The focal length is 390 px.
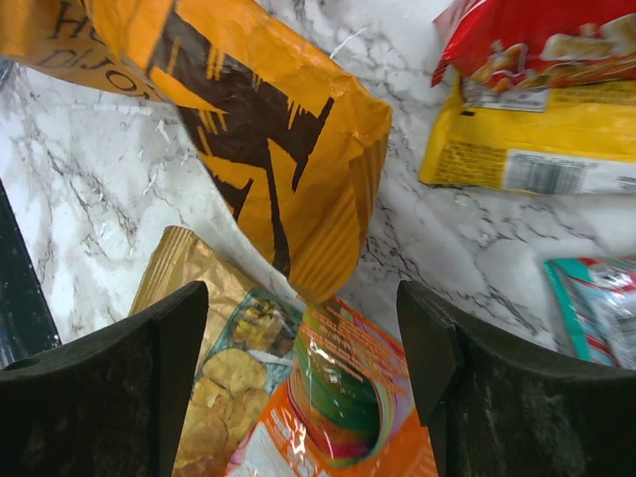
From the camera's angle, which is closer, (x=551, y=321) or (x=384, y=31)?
(x=551, y=321)

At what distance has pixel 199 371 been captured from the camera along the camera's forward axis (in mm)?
223

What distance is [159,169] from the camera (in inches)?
11.16

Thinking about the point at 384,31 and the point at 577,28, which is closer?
the point at 577,28

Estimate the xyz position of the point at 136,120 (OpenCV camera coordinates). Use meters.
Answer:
(-0.139, -0.090, 0.293)

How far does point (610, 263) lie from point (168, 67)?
178mm

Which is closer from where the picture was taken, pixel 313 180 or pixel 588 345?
pixel 313 180

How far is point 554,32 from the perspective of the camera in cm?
12.2

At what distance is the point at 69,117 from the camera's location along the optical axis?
0.323 m

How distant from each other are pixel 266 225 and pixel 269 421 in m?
0.126

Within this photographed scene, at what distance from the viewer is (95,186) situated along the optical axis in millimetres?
308

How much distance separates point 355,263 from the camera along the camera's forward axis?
121 millimetres

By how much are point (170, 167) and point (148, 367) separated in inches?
8.35

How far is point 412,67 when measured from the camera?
216 mm

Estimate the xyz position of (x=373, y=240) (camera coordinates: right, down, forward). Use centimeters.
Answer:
(3.0, 0.0, 22.2)

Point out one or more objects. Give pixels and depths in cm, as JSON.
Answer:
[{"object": "orange chip bag", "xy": [268, 129], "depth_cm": 10.0}]

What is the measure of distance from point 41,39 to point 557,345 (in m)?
0.265

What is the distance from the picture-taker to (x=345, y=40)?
0.760 ft
